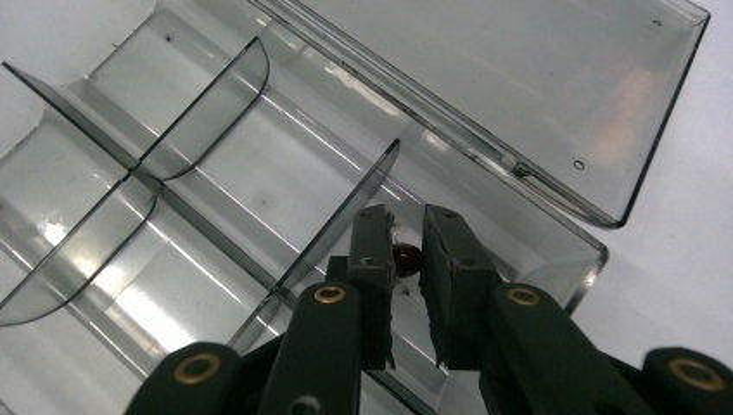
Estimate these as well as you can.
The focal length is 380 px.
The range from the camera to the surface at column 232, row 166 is 14.0 cm.
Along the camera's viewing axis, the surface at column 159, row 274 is 13.2 cm out.
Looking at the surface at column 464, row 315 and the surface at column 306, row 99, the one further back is the surface at column 306, row 99.
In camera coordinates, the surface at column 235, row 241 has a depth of 13.4 cm.
